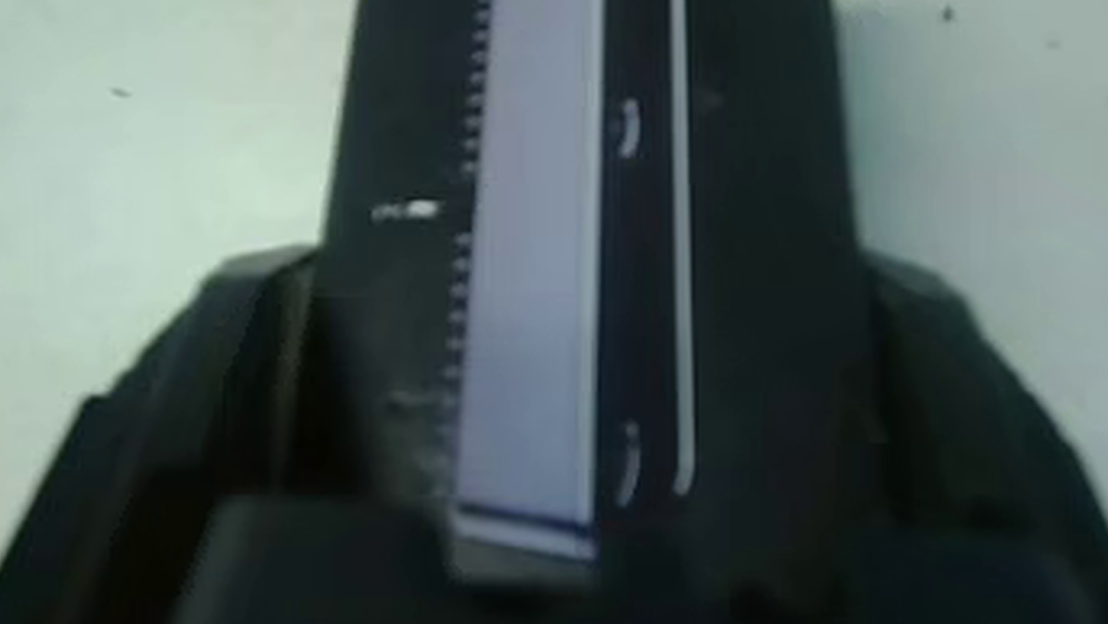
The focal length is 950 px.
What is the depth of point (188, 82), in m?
0.188
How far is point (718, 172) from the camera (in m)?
0.099
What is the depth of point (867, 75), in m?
0.172
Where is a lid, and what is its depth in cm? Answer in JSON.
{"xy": [566, 114], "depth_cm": 10.4}
